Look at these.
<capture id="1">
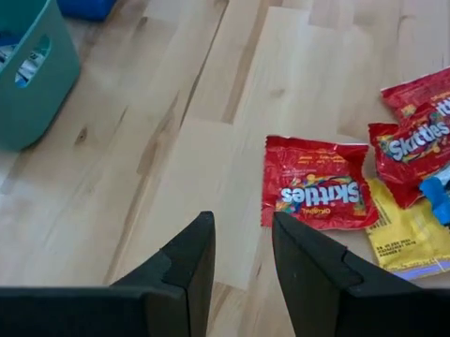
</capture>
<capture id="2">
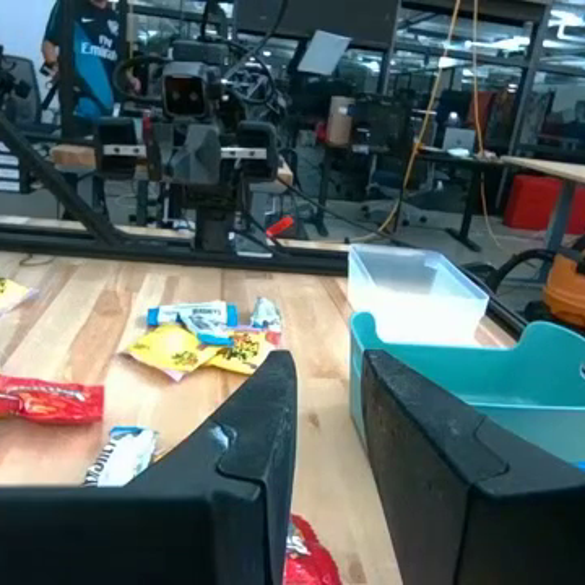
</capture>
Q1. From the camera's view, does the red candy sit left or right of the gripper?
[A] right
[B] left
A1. B

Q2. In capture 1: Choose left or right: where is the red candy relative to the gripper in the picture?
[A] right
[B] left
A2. A

